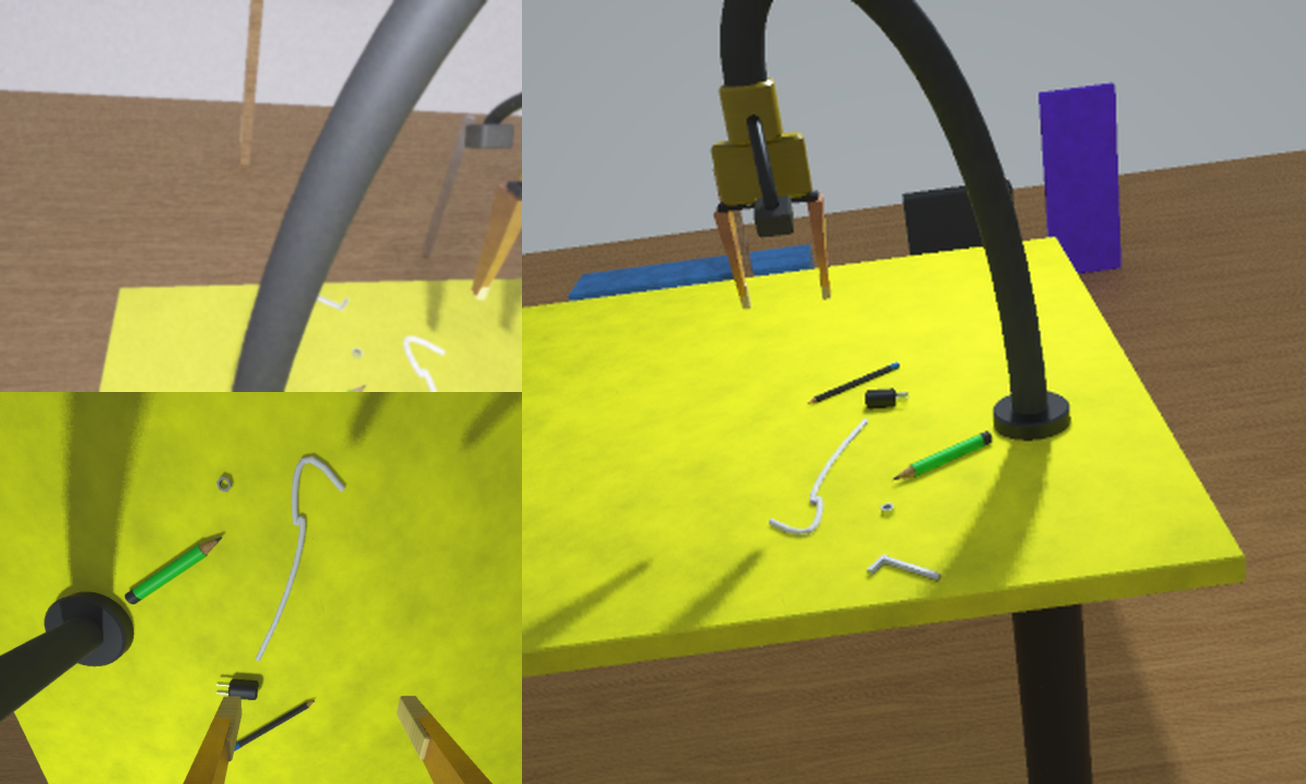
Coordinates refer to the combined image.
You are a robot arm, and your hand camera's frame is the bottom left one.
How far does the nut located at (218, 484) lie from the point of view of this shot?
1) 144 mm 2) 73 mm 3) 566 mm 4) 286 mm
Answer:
4
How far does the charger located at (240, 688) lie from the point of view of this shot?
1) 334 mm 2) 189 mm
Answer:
1
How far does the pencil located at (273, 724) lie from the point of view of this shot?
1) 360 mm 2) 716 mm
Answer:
1
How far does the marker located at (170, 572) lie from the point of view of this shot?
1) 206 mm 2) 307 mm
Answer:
2
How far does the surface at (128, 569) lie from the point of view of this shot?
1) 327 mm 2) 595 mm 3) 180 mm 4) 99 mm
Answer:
1
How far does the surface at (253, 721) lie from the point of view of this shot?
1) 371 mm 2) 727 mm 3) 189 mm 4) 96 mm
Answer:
1
